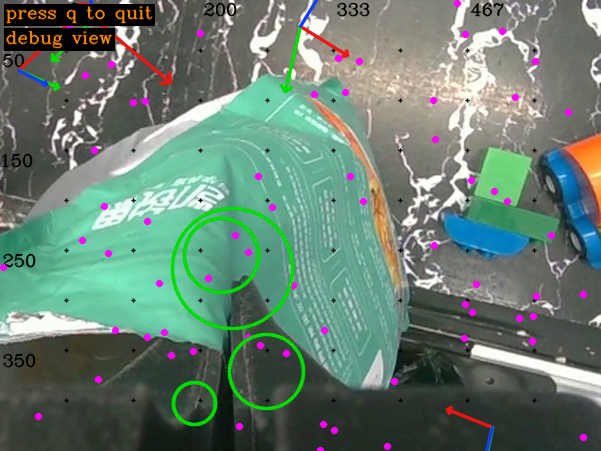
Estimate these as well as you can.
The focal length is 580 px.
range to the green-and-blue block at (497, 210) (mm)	454
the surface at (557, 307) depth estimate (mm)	487
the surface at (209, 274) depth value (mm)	125
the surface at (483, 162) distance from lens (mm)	454
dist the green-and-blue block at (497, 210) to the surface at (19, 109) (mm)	438
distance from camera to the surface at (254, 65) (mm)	500
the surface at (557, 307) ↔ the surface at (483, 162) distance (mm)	135
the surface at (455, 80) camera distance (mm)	481
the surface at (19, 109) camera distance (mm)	531
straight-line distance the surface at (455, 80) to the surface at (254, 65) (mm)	168
